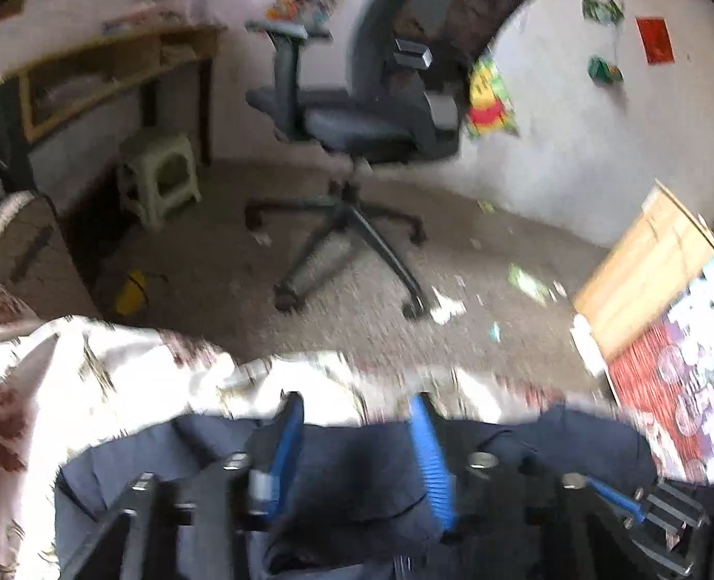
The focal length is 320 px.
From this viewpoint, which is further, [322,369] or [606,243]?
[606,243]

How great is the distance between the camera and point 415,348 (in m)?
0.867

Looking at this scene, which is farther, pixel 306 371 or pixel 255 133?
pixel 255 133

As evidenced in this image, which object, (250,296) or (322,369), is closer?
(322,369)

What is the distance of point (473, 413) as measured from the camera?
263 mm

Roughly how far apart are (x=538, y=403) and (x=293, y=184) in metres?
1.276

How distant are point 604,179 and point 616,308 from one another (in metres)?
1.041

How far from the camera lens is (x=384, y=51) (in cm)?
44.6

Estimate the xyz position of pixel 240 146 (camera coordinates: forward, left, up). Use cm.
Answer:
(135.0, 55.5, 69.9)

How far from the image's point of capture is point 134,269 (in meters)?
0.812

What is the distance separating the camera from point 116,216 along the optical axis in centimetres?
93.3

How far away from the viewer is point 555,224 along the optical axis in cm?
172.2

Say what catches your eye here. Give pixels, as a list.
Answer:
- wooden cabinet [643,266]
- jacket [359,483]

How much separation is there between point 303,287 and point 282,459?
85.9 cm

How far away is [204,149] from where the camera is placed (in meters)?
1.284

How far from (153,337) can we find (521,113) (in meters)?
1.694

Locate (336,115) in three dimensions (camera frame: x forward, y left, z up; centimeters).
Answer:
(58.0, 4.2, 35.7)

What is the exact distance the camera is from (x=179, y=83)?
1.031m
